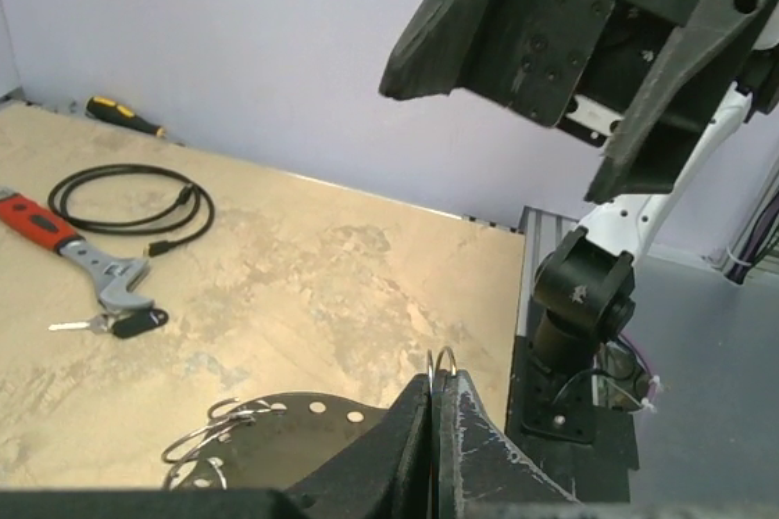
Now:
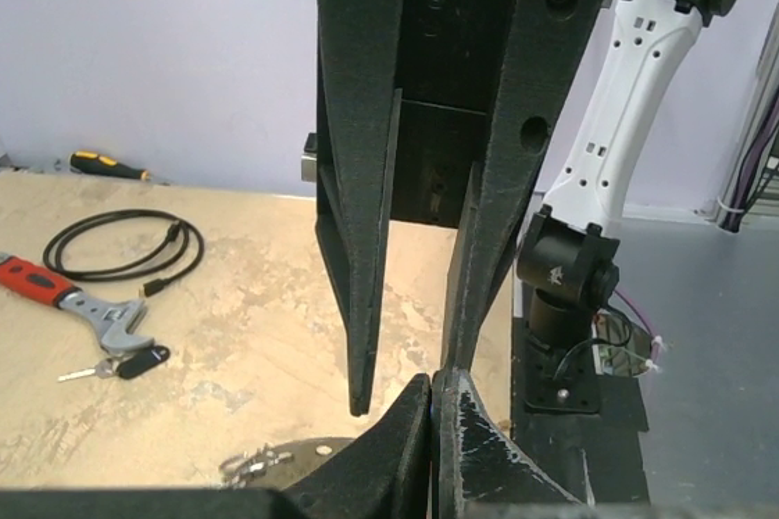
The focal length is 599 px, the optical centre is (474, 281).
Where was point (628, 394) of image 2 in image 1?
[622, 430]
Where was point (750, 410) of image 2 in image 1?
[738, 463]
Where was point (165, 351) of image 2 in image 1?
[164, 316]
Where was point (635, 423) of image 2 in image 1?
[626, 460]
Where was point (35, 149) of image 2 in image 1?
[52, 86]
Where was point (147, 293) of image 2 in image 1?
[152, 253]
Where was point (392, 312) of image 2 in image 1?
[397, 311]
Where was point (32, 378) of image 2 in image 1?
[23, 322]
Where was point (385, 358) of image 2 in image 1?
[385, 357]
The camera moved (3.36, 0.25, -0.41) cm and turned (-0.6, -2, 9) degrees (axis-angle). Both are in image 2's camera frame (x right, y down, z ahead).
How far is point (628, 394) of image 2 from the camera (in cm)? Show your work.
Match in image 1: (622, 430)
Lens distortion: small
Corrected for the turn = (622, 430) rotated by (0.6, 2, -9) degrees = (665, 398)
Parallax in x = 665 − 628 = 37 px
Pixels from centre = 665 − 474 = 191 px
Depth = (focal length × move right − pixels from centre × move ahead) ÷ parallax = (599 × 3.36 − 191 × (-0.41)) ÷ 37 = (2012.64 − (-78.31)) ÷ 37 = 2090.95 ÷ 37 = 56.5 cm
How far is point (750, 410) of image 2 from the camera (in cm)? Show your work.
Match in image 1: (738, 463)
Lens distortion: small
Corrected for the turn = (738, 463) rotated by (0.6, 2, -9) degrees = (788, 413)
Parallax in x = 788 − 750 = 38 px
Pixels from centre = 788 − 474 = 314 px
Depth = (focal length × move right − pixels from centre × move ahead) ÷ parallax = (599 × 3.36 − 314 × (-0.41)) ÷ 38 = (2012.64 − (-128.74)) ÷ 38 = 2141.38 ÷ 38 = 56.4 cm
